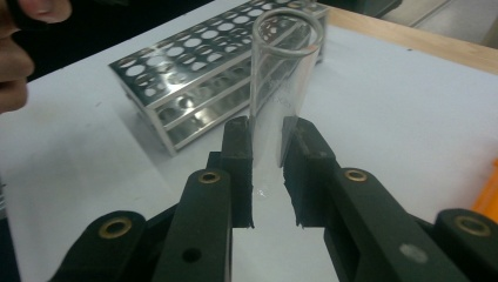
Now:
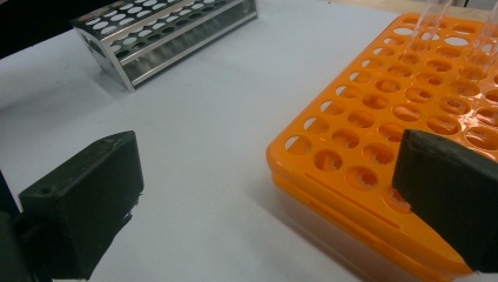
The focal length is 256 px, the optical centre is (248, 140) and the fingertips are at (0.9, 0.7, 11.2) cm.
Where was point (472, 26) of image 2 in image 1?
out of view
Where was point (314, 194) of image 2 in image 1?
out of view
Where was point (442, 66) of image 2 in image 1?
out of view
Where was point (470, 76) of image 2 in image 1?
out of view
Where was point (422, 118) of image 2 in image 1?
out of view
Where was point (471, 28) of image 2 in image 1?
out of view
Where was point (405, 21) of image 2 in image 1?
out of view
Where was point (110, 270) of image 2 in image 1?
out of view
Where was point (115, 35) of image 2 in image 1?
[163, 99]
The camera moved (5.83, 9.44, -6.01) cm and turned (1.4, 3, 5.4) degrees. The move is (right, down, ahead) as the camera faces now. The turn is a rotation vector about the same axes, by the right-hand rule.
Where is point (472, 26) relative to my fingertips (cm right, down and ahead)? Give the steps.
Same point in image 1: out of view, so can't triangulate
Estimated depth: about 23.8 cm
Right of the camera: about 21.0 cm
Down from the camera: about -10.7 cm
From the fingertips = (right, down, depth) - fingertips = (21.0, -10.7, 23.8) - (0.9, 0.7, 11.2) = (20.1, -11.4, 12.6) cm
Between the fingers? no
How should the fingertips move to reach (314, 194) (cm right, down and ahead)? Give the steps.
Same point in image 1: out of view, so can't triangulate
Estimated depth: about 15.7 cm
Right of the camera = (x - centre x) * depth / focal length = (314 - 248) * 15.7 / 256 = 4.0 cm
Down from the camera = (y - centre y) * depth / focal length = (194 - 140) * 15.7 / 256 = 3.3 cm
From the fingertips = (right, down, depth) - fingertips = (4.0, 3.3, 15.7) - (0.9, 0.7, 11.2) = (3.1, 2.6, 4.5) cm
Between the fingers? no
